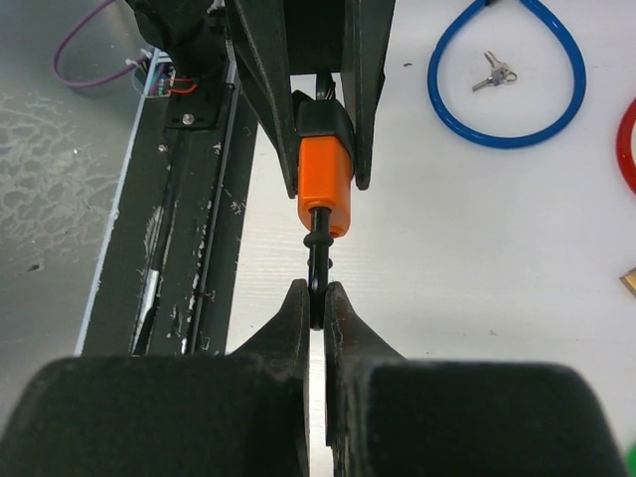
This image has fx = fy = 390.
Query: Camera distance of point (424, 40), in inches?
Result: Looks like 19.3 in.
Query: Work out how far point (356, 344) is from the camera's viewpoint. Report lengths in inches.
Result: 3.4 in.
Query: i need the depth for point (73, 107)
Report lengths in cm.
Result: Close to 53.8 cm.
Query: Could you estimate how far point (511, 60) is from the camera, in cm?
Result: Approximately 46.3 cm.
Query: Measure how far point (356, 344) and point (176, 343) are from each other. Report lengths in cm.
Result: Around 37.6 cm, point to point.
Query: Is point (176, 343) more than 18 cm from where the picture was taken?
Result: Yes.
